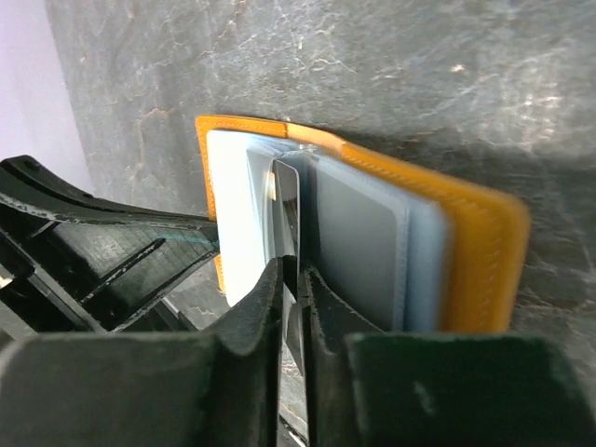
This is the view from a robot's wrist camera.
[request] what is distance of the point at (449, 152) to the camera
Reply in plain English.
[reply] Seen from the camera, the point at (449, 152) lies at a depth of 97 mm.
[request] Is the point at (527, 391) farther from the camera than the point at (544, 47), or is it the other way around? Reply in plain English.
[reply] Depth comparison of the point at (527, 391) and the point at (544, 47): the farther is the point at (544, 47).
[request] What distance is the point at (425, 349) from the camera at? Reply in plain English.
[reply] The point at (425, 349) has a depth from the camera of 33 mm.
[request] I need the actual distance from the point at (527, 391) to the point at (544, 47), not the on-screen one. Reply in plain English.
[reply] Taking depth into account, the point at (527, 391) and the point at (544, 47) are 75 mm apart.
[request] Tell me how far into the scene the point at (553, 76) sits, measured from the camera. Reply in plain English.
[reply] In this image, the depth of the point at (553, 76) is roughly 76 mm.
[request] closer one? the point at (62, 152) / the point at (369, 203)
Reply in plain English.
[reply] The point at (62, 152) and the point at (369, 203) differ in depth, and the closer of them is the point at (369, 203).
[request] Estimate, in the real 3D scene, the distance from the point at (425, 349) to the point at (62, 152). Reply in plain English.
[reply] Going straight from the point at (425, 349) to the point at (62, 152) covers 622 mm.
